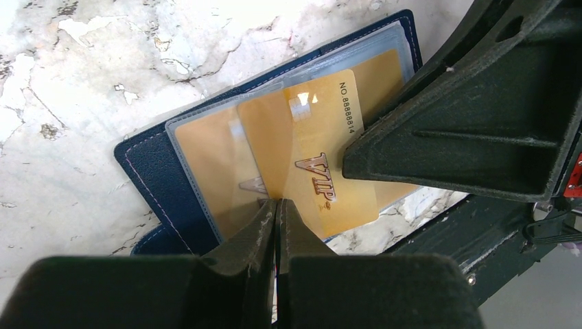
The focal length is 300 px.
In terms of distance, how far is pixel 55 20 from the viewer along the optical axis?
0.334 feet

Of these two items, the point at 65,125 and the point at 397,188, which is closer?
the point at 65,125

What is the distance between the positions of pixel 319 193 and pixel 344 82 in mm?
57

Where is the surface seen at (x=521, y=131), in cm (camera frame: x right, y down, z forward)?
(8.8, -1.4, 11.4)

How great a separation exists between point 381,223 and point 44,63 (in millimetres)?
189

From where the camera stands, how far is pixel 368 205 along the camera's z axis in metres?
0.165

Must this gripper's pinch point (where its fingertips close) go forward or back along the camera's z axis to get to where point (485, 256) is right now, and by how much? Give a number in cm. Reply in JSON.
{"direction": "forward", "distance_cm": 11.3}

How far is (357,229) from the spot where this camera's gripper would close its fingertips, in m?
0.067

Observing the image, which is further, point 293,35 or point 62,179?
point 293,35

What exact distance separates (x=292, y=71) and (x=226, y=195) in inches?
2.61

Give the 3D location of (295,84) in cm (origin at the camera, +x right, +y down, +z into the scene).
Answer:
(0.1, -3.9, 13.8)

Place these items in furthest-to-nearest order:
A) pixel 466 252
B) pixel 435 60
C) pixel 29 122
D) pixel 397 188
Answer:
1. pixel 466 252
2. pixel 397 188
3. pixel 435 60
4. pixel 29 122

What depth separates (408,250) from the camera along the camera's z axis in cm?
21.7

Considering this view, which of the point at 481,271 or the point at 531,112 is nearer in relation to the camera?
the point at 531,112

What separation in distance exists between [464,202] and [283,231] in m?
0.194

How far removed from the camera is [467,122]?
0.119 meters

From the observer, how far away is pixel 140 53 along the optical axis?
11.5cm

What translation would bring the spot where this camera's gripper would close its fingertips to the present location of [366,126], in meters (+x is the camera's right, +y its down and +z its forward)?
(0.045, -0.040, 0.003)

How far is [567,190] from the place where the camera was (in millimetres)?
112

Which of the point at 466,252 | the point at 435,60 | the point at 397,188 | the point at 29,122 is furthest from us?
the point at 466,252

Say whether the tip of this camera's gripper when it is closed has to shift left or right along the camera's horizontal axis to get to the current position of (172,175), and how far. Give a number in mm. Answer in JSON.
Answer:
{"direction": "left", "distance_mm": 46}

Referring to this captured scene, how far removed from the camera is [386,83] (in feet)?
0.497

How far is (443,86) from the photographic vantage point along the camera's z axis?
0.368 ft

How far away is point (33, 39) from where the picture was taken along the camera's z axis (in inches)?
3.97

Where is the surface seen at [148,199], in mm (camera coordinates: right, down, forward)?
(-63, 14, 129)

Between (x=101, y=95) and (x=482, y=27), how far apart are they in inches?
6.07
